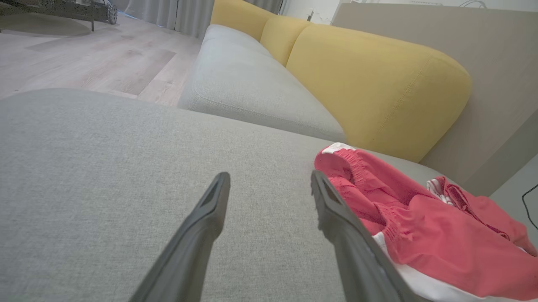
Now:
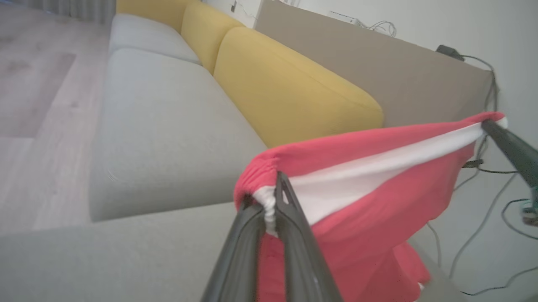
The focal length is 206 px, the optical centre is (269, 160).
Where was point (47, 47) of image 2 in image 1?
[155, 45]
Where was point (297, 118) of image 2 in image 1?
[369, 82]
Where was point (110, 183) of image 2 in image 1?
[195, 98]
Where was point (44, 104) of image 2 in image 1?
[148, 77]
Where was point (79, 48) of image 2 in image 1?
[178, 49]
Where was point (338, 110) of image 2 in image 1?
[417, 65]
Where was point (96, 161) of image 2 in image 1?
[186, 87]
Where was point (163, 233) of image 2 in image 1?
[235, 119]
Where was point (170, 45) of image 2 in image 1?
[250, 44]
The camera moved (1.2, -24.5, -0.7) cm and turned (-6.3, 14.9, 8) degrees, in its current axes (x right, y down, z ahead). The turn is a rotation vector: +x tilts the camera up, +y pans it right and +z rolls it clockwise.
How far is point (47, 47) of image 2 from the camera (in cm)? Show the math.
Match in image 1: (155, 45)
Lens distortion: too large to triangulate
Depth ~ 154.1 cm
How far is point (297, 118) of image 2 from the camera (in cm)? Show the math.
Match in image 1: (369, 82)
Lens distortion: small
Corrected for the turn = (369, 82) rotated by (6.3, -14.9, -8) degrees = (300, 53)
Parallax in y = 53 - 118 = -65 px
Pixels from centre = 53 - 160 = -107 px
Depth = (focal length * move down - pixels from centre * move ahead) / parallax = (206 * (-24.5) - (-107) * (-0.7)) / (-65) = (-5047 - 74.9) / (-65) = -5121.9 / (-65) = 78.8 cm
